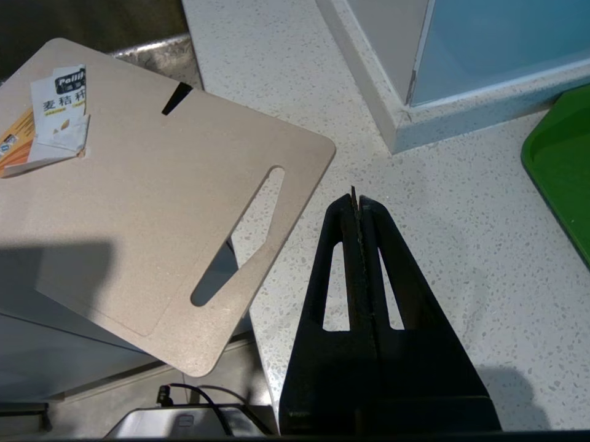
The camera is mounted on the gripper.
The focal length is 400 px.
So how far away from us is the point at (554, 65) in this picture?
The z-distance from the camera to the point at (554, 65) is 34.5 cm.
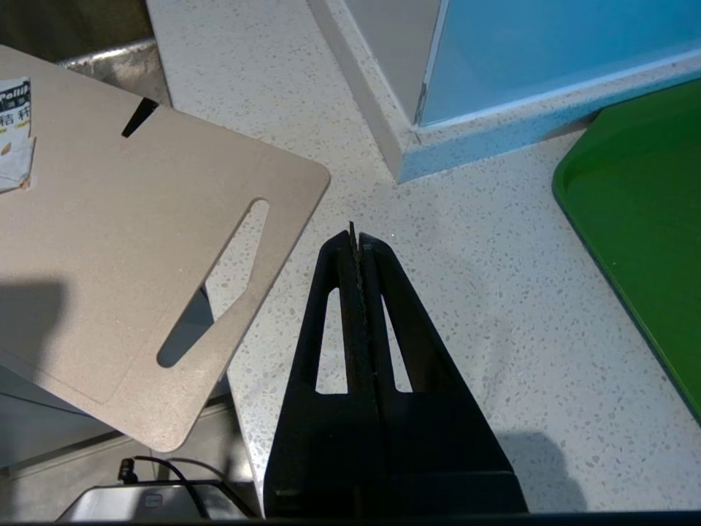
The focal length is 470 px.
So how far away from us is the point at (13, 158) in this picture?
The z-distance from the camera to the point at (13, 158) is 38.2 cm.
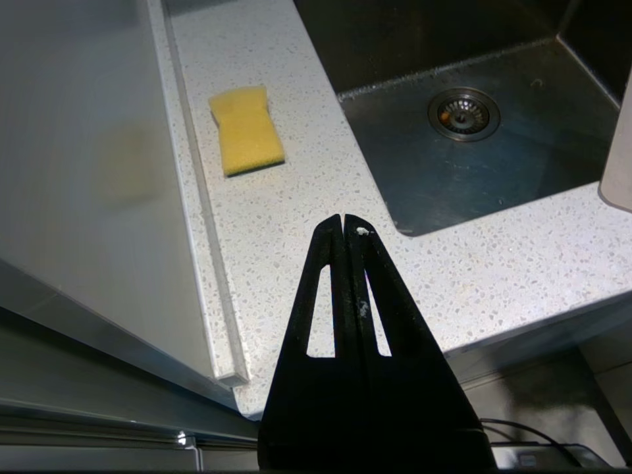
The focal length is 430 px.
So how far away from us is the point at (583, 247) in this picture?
The z-distance from the camera to the point at (583, 247) is 35.5 cm.
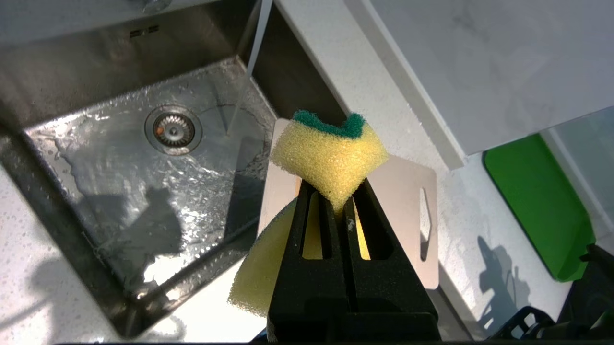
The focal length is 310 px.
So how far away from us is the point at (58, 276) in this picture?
The z-distance from the camera to the point at (58, 276) is 35.0 cm.
